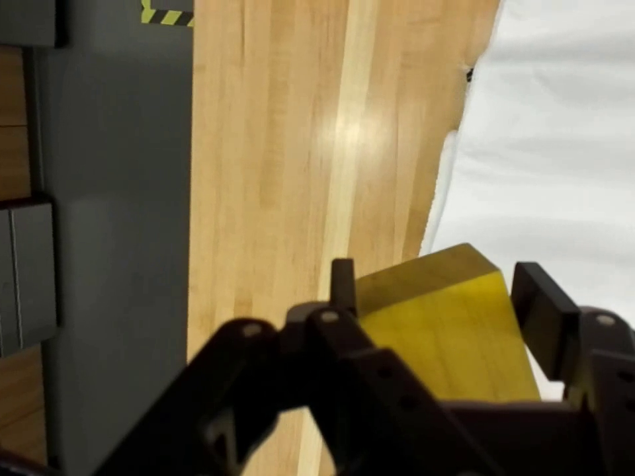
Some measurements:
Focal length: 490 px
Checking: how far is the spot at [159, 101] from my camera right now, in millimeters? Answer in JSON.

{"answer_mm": 2011}

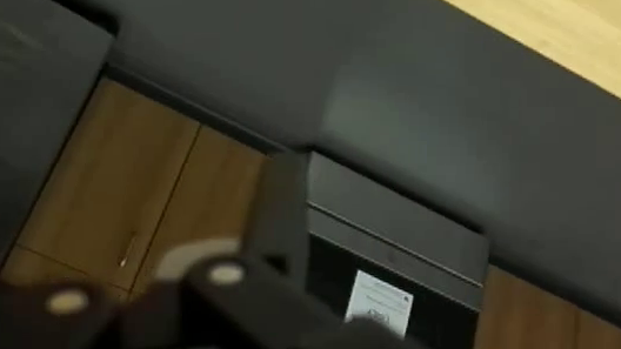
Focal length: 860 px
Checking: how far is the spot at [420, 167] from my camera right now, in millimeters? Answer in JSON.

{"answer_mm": 2869}

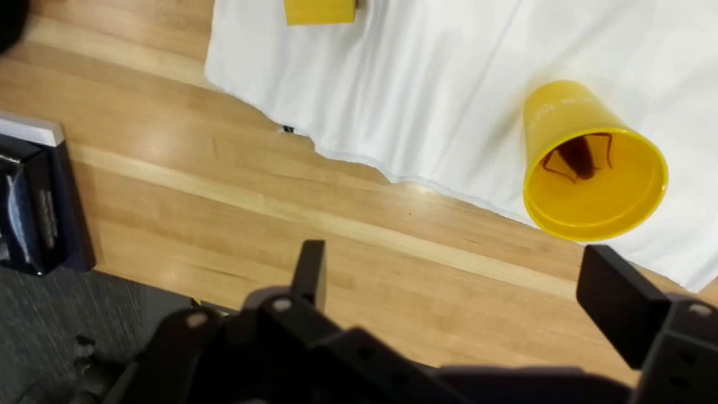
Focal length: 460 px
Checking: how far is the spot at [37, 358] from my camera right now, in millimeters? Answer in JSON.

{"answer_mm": 2465}

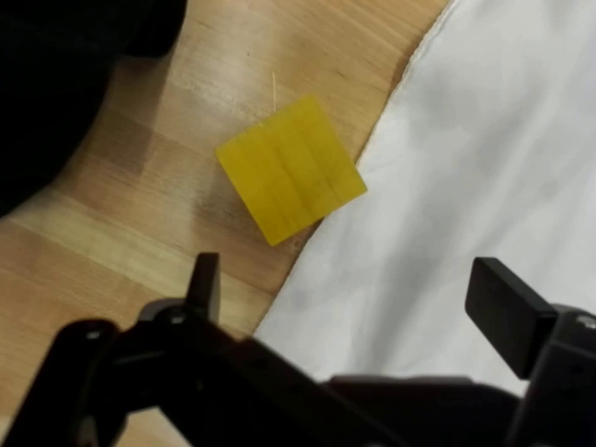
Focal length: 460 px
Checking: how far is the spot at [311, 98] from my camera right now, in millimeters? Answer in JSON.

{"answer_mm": 194}

